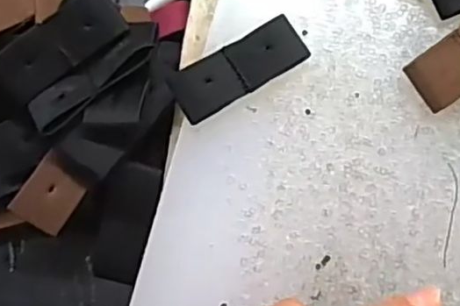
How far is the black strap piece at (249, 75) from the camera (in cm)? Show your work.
Opposite edges: (175, 103), (297, 32)
Real size ≈ 6.5 cm
Apparent size = √((297 − 175)² + (103 − 32)²) = 141 px
Focal length ≈ 620 px
Depth = focal length × real size / apparent size = 620 × 6.5 / 141 = 28.6 cm
